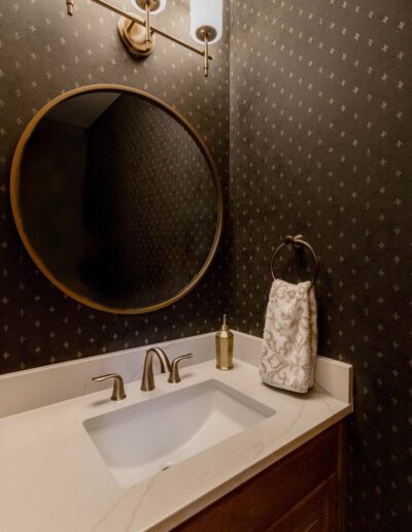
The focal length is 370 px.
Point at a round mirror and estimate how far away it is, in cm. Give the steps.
Location: (115, 198)
Edge pixels: (62, 97), (171, 301)
Apparent span = sqrt((171 - 62)**2 + (301 - 97)**2) = 231 px
Real span ~ 70.9 cm
Distance from the camera = focal length * real span / apparent span = 370 * 70.9 / 231 = 113.6 cm
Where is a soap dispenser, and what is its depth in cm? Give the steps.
Location: (225, 346)
Edge pixels: (224, 369), (225, 314)
Apparent span = sqrt((225 - 224)**2 + (369 - 314)**2) = 55 px
Real span ~ 18.8 cm
Distance from the camera = focal length * real span / apparent span = 370 * 18.8 / 55 = 126.5 cm
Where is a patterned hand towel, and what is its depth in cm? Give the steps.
Location: (289, 337)
Edge pixels: (287, 389), (293, 285)
Apparent span = sqrt((293 - 287)**2 + (389 - 285)**2) = 104 px
Real span ~ 30.7 cm
Distance from the camera = focal length * real span / apparent span = 370 * 30.7 / 104 = 109.2 cm
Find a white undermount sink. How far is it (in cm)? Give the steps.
Location: (170, 429)
Edge pixels: (100, 452), (271, 408)
Apparent span = sqrt((271 - 100)**2 + (452 - 408)**2) = 177 px
Real span ~ 52.4 cm
Distance from the camera = focal length * real span / apparent span = 370 * 52.4 / 177 = 109.5 cm
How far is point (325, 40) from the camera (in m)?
1.084
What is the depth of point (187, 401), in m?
1.170
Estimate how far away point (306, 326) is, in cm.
106.3
